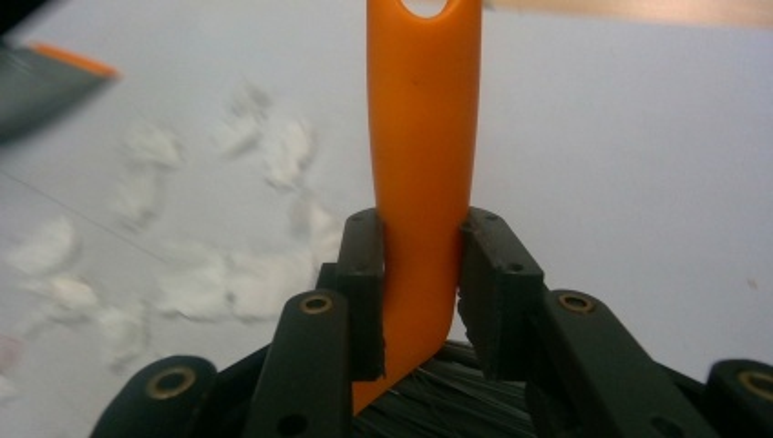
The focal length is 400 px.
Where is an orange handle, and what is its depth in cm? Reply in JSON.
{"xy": [422, 50], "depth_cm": 7.9}
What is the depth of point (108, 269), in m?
0.271
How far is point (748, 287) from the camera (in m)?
0.182
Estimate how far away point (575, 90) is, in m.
0.263
